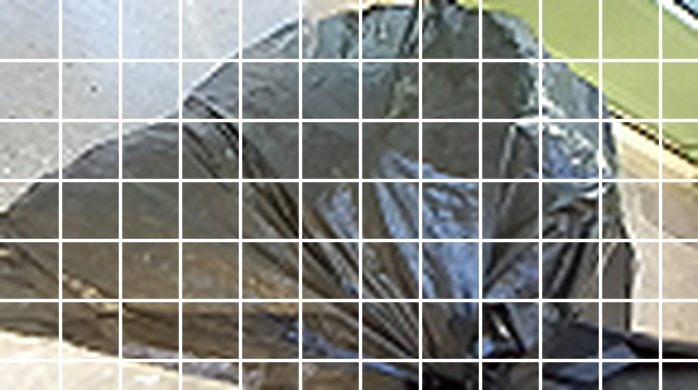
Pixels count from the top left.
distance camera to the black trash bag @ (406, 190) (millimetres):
132
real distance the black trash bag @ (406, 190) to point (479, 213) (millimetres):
23
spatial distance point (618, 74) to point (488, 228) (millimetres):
1209
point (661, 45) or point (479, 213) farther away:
point (661, 45)
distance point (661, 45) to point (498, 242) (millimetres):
1168
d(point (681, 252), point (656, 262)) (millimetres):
108
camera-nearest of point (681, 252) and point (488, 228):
point (488, 228)
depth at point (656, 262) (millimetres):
1131
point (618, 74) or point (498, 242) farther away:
point (618, 74)
